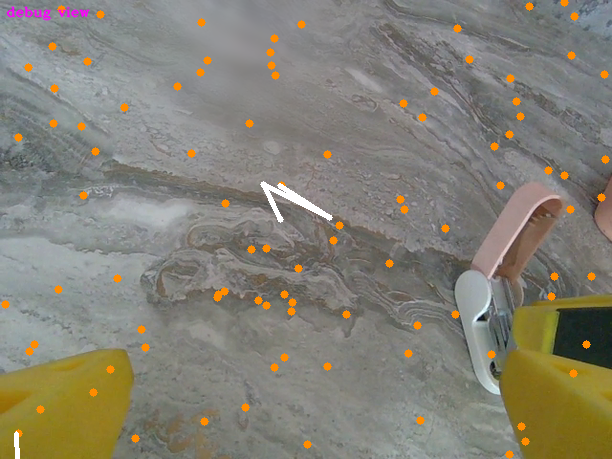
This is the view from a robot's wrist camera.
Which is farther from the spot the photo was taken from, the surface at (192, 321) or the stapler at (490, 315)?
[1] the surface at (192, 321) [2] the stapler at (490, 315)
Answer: 2
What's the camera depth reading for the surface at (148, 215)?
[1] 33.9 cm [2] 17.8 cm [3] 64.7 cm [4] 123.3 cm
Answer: 2
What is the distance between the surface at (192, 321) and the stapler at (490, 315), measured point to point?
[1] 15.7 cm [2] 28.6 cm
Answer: 1
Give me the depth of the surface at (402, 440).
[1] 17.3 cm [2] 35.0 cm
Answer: 1
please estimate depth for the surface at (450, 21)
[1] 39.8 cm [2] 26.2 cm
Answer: 1
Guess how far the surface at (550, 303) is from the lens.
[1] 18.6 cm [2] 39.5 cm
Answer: 1
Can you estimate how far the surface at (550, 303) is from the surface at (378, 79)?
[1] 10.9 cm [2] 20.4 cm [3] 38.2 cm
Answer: 2
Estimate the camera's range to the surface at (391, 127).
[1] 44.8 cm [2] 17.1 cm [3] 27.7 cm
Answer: 3
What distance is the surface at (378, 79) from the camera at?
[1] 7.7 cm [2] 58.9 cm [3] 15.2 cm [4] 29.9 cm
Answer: 4
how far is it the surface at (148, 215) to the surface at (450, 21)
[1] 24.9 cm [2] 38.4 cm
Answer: 2
